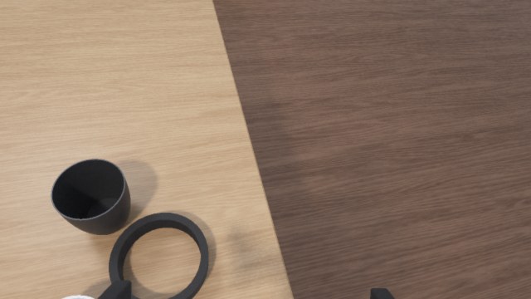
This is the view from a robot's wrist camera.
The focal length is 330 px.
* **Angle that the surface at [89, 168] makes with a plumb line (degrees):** 2
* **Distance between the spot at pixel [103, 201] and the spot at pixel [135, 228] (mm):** 62
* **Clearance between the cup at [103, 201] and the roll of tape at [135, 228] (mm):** 8
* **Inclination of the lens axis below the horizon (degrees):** 56
